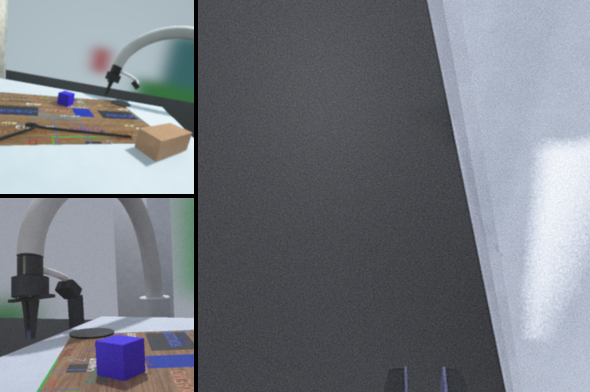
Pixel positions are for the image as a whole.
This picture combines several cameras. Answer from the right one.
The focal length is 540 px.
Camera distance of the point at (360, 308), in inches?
52.5
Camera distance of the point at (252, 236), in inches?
44.7
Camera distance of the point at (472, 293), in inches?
53.0
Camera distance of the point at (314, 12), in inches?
33.0
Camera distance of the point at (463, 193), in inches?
44.2
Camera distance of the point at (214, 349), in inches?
54.1
